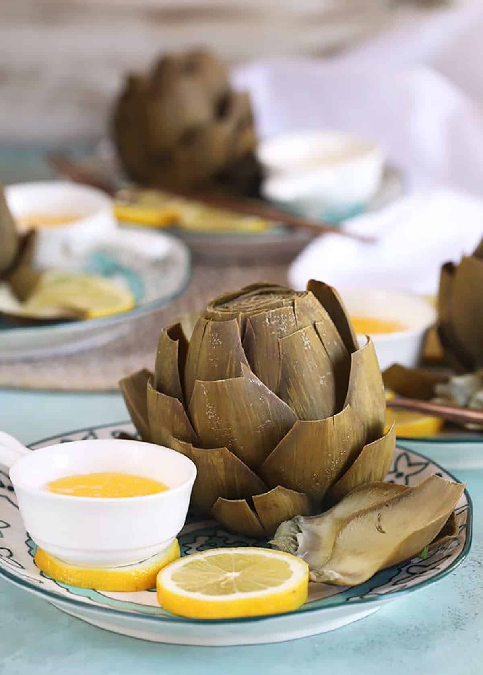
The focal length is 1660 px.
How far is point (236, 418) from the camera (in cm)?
63.5
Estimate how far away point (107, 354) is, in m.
0.896
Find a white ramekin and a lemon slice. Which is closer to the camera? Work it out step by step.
White ramekin: at (320, 171), depth ~ 108.8 cm
Lemon slice: at (233, 584), depth ~ 58.8 cm
Compare the depths: 58.8 < 108.8
Closer: lemon slice
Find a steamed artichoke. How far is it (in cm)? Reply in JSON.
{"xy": [266, 404], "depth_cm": 63.3}
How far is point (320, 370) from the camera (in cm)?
63.9
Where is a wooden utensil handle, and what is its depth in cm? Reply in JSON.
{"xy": [206, 199], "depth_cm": 109.7}
